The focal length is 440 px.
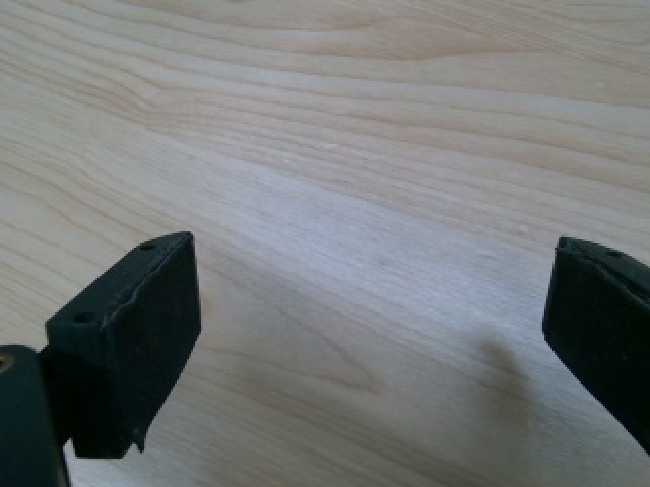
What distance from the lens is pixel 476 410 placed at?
10.4cm

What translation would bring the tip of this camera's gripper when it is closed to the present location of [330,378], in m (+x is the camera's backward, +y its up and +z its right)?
(0.002, -0.027, -0.010)

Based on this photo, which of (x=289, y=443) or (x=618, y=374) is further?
(x=289, y=443)

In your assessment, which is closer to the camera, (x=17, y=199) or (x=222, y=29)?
(x=17, y=199)

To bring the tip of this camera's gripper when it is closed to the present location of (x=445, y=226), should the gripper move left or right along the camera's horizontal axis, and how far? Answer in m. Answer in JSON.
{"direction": "right", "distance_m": 0.024}

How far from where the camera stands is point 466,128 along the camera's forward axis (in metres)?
0.144

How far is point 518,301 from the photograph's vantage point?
0.381 ft

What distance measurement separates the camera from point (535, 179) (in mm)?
134

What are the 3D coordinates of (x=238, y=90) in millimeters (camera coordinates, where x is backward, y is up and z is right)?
(-158, 55, -31)

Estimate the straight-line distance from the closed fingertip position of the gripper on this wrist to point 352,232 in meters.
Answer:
0.019

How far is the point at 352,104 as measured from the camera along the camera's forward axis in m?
0.152

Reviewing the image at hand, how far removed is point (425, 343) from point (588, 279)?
0.045 metres

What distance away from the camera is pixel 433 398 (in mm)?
106

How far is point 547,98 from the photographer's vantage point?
14.9 centimetres

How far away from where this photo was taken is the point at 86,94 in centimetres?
16.2

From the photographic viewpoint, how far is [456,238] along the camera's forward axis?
0.126 metres

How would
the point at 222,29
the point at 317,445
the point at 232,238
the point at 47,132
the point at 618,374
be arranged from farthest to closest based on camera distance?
1. the point at 222,29
2. the point at 47,132
3. the point at 232,238
4. the point at 317,445
5. the point at 618,374

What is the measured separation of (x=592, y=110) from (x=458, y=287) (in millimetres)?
82

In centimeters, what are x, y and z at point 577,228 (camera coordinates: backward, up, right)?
(-12.5, 0.4, 7.3)

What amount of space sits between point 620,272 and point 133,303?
0.080 m

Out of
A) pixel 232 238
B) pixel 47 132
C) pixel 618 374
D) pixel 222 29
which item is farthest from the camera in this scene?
pixel 222 29

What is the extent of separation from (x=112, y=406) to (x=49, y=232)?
9.2 cm

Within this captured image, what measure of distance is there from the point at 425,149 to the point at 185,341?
9.5cm

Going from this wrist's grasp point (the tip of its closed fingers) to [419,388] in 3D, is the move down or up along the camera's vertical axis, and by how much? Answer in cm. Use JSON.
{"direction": "down", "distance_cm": 2.9}

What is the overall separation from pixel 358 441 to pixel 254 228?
0.213ft

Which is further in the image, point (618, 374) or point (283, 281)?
point (283, 281)

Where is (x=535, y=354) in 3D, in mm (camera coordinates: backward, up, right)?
(-109, -28, 53)
